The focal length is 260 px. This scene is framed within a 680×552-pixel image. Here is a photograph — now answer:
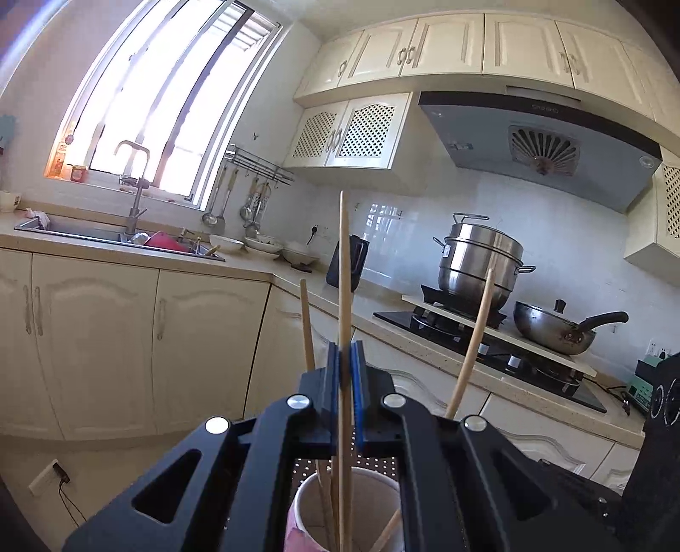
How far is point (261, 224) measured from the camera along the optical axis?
151.6 cm

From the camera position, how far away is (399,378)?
655 millimetres

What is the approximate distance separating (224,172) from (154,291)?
2.866 ft

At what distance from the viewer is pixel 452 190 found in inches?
45.80

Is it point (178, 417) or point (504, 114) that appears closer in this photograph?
point (504, 114)

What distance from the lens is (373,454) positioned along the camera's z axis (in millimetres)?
61

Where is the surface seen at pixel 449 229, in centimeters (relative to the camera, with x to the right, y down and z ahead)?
(51.9, -26.8, 117.8)

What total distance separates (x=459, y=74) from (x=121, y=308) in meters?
1.443

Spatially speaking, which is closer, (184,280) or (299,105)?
(184,280)

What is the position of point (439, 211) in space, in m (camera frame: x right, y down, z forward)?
(0.485, -0.367, 1.209)

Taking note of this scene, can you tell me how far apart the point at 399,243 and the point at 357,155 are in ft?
1.642

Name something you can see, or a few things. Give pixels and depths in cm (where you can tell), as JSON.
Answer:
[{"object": "pink paper cup", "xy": [302, 505]}, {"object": "steel steamer pot", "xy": [480, 259], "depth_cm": 72.8}, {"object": "upright wooden chopstick", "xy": [345, 263]}, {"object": "wok", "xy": [552, 331], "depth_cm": 55.6}]

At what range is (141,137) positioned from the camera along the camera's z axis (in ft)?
2.865

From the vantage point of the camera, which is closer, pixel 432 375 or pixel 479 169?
pixel 432 375

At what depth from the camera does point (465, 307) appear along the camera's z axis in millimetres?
753

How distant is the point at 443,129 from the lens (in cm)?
85.0

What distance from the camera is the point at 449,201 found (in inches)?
46.29

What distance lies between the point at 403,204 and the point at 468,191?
36.0 cm
